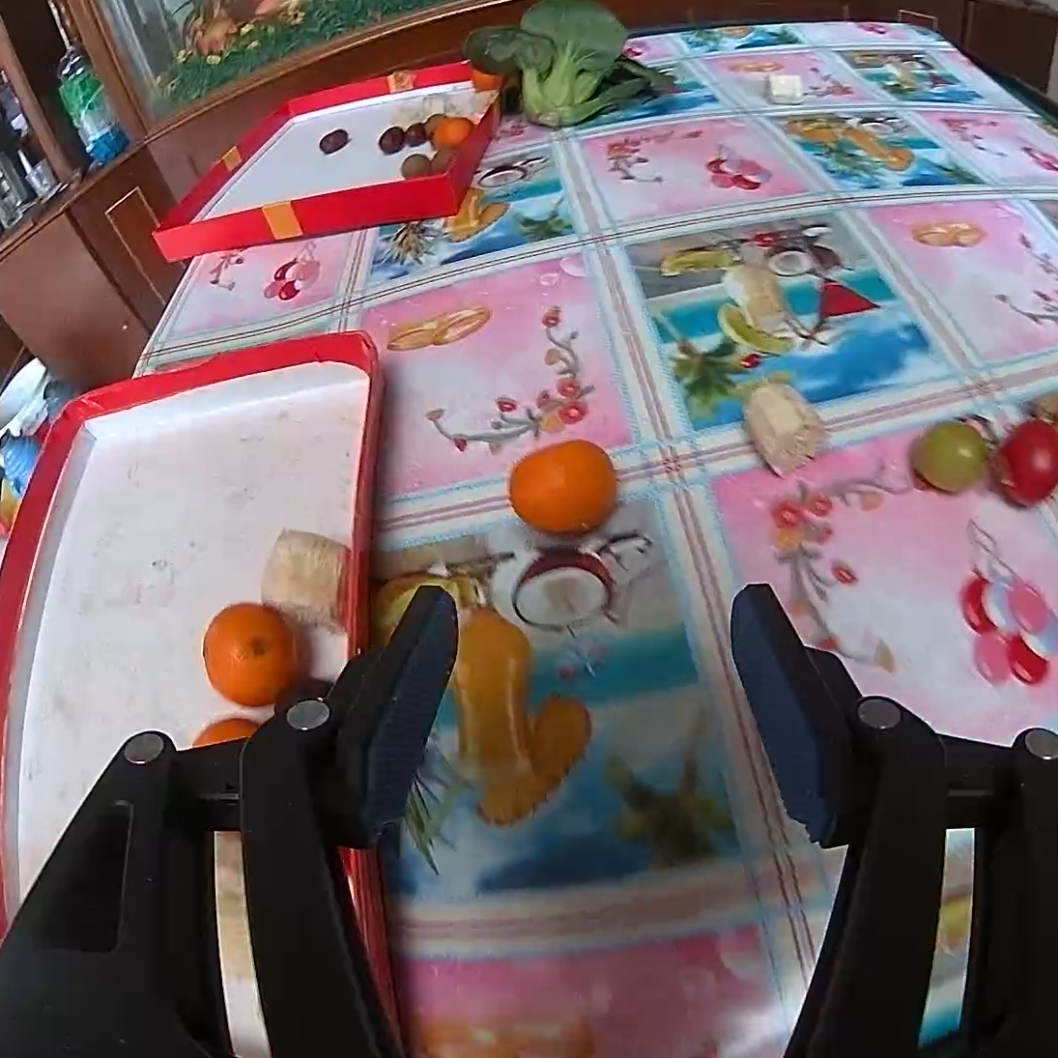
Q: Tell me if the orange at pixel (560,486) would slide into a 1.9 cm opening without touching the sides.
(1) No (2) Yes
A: (1)
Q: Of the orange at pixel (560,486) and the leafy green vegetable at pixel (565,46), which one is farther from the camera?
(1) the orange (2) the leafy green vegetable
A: (2)
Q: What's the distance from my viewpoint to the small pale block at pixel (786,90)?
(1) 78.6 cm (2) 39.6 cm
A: (2)
